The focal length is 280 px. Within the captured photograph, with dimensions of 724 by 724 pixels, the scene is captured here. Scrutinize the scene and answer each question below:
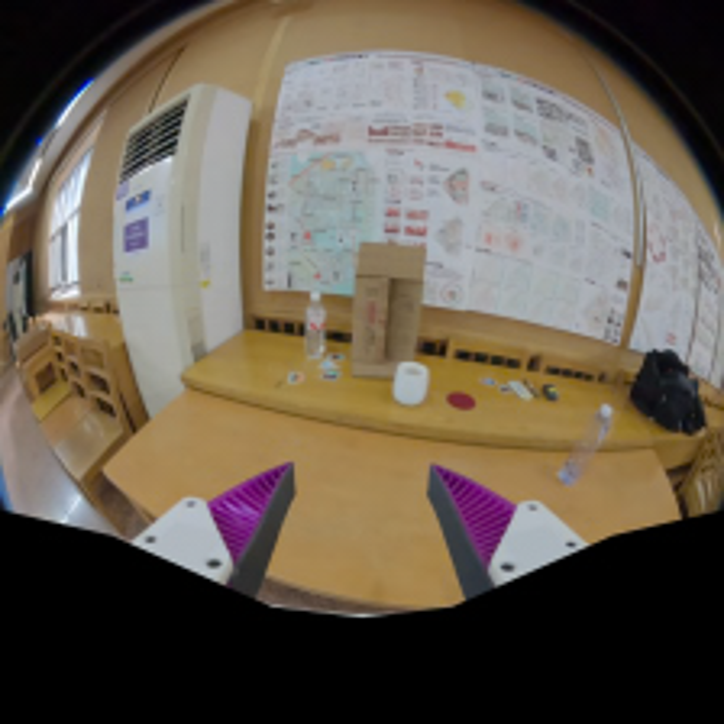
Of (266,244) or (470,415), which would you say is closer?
(470,415)

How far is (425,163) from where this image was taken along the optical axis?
82.7 cm

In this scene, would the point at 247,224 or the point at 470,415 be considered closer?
the point at 470,415

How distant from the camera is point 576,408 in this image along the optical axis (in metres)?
0.775

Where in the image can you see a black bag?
(667, 392)

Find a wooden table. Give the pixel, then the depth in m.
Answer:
(357, 486), 0.562 m

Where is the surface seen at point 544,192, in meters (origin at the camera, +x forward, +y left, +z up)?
(0.757, -0.697, 0.645)

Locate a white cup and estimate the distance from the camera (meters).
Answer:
(412, 383), 0.723 meters

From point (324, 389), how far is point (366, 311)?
280 millimetres

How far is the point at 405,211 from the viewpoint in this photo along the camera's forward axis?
92.2 cm

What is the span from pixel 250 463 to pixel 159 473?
0.237 meters

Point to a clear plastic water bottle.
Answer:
[596,437]

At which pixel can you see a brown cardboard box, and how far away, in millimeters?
(386, 308), 878 millimeters

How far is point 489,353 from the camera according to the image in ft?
3.522

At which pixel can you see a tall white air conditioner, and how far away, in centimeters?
(169, 211), 65.6 centimeters

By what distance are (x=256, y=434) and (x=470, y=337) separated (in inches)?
33.59

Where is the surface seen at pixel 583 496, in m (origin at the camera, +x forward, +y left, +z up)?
(0.490, -0.576, -0.353)

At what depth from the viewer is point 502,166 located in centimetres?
76.0

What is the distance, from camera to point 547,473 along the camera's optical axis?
1.915 ft

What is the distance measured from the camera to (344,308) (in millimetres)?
1144

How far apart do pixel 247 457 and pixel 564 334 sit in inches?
48.81

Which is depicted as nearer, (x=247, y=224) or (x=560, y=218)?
(x=560, y=218)

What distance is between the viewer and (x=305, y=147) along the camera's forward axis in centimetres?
86.9
